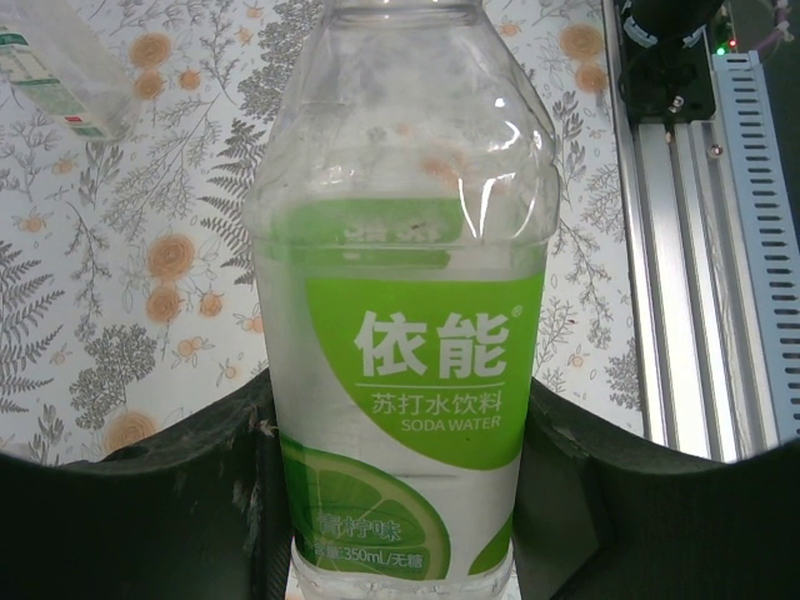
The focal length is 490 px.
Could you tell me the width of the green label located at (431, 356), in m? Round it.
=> 0.04 m
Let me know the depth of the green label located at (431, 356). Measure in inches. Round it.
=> 3 in
